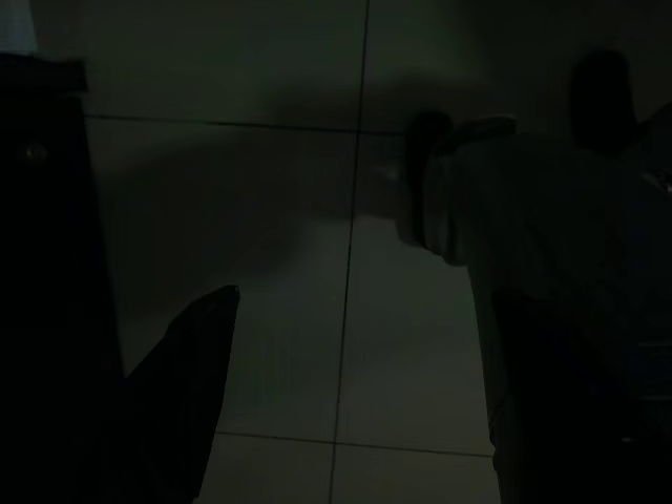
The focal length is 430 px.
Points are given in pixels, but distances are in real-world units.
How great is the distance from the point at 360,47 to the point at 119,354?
545 millimetres

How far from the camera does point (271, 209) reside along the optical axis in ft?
1.84

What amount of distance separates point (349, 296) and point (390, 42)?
12.91 inches

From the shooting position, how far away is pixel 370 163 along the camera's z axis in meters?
0.54

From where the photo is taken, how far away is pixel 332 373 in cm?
65.0

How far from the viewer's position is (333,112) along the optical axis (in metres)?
0.52

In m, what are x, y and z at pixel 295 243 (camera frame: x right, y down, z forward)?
(-0.064, -0.011, 0.576)

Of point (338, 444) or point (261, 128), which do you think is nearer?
point (261, 128)

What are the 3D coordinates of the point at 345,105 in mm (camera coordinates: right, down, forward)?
(3, -174, 512)

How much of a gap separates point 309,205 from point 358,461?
0.46m

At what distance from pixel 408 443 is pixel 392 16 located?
2.040 ft

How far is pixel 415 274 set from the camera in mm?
589

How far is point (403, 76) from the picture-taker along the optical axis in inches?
19.61

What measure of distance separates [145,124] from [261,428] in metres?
0.49

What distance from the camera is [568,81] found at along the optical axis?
490 millimetres

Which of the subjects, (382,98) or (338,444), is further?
(338,444)

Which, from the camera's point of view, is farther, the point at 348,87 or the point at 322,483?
the point at 322,483

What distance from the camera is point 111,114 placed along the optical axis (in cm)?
52.2

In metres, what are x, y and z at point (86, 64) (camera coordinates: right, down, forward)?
(-0.305, -0.222, 0.503)

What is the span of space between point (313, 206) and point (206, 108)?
177 millimetres

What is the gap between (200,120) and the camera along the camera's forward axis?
1.713 ft
